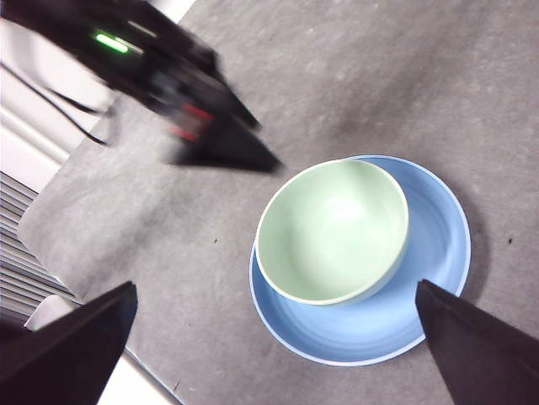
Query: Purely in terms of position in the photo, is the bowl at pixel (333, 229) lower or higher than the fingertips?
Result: higher
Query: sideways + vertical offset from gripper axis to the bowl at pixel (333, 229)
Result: right 56 mm, down 89 mm
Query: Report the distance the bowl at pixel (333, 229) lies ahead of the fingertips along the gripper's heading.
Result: 234 mm
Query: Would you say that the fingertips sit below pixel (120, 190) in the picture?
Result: yes
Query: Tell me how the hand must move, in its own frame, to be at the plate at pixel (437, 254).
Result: right 134 mm, down 84 mm, forward 176 mm
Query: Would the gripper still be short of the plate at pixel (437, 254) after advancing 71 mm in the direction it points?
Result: yes
